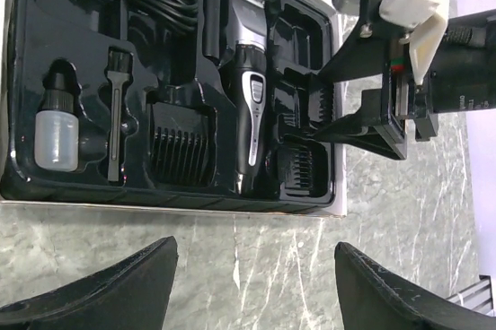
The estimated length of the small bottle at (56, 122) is 54 millimetres.
